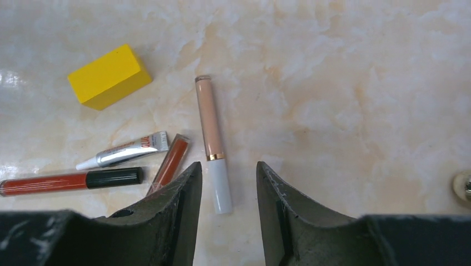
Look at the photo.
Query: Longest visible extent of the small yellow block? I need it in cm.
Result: 5.2 cm.
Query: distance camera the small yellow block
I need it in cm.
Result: 17.2 cm.
